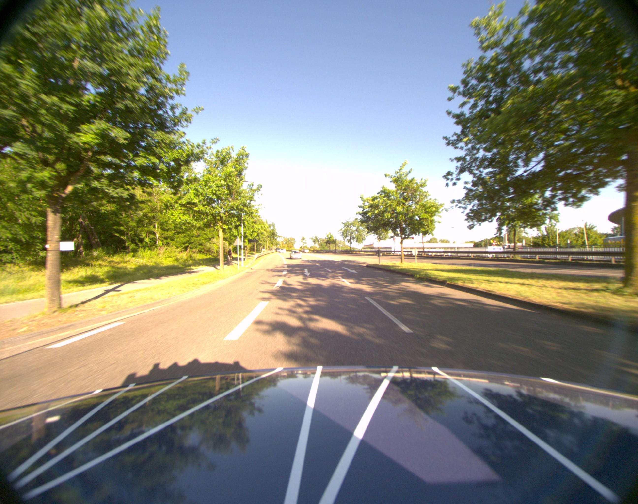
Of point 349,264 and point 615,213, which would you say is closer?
point 349,264

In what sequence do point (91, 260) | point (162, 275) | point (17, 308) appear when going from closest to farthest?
point (17, 308)
point (162, 275)
point (91, 260)

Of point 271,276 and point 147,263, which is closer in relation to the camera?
point 271,276

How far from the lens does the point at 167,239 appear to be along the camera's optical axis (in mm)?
28289

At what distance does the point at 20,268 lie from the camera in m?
12.8

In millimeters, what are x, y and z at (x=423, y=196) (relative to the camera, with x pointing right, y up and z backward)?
(7553, 4246, -16339)

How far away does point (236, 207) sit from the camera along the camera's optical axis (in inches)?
586

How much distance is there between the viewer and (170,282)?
12525mm

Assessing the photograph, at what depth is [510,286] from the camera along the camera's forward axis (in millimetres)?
7563

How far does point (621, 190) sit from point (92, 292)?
1858 centimetres

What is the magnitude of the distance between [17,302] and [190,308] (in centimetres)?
593

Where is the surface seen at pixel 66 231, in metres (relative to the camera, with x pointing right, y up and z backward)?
(-28.93, 2.62, -25.55)

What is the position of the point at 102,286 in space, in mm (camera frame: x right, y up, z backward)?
(-10497, -1552, -10798)

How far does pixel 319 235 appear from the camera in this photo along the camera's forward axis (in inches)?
3091

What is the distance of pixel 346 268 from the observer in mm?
17481

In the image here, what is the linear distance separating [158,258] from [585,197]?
28.0 meters

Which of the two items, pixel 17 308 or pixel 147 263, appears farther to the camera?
pixel 147 263

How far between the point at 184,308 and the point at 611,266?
21.2m

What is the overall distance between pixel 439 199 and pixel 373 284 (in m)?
10.7

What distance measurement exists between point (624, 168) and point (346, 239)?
5189cm

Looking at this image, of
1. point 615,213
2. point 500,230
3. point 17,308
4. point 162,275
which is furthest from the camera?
point 615,213

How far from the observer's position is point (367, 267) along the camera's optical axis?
57.9 feet

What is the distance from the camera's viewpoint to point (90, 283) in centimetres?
1141
